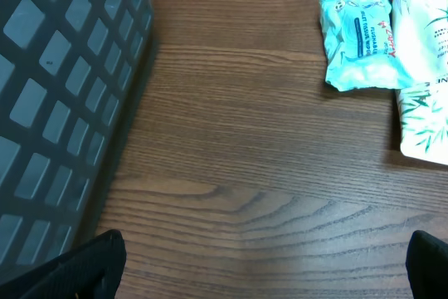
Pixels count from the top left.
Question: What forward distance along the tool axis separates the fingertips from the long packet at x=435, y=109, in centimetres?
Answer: Counting only the direction the gripper points, the long packet at x=435, y=109 is ahead of the jaw tips by 14.6 cm.

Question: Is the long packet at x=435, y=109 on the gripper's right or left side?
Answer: The side of the gripper that the long packet at x=435, y=109 is on is the right.

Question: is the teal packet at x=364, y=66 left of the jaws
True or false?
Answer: false

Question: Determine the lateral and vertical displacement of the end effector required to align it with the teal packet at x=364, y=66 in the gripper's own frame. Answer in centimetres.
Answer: The sideways and vertical offset from the gripper's axis to the teal packet at x=364, y=66 is 9.4 cm to the right and 3.3 cm up.

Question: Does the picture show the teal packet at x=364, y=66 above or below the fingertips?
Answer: In the picture, the teal packet at x=364, y=66 is above the fingertips.

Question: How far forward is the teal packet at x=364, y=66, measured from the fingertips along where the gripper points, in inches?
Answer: For the fingertips to be even with the teal packet at x=364, y=66, the arm must advance 7.2 in.

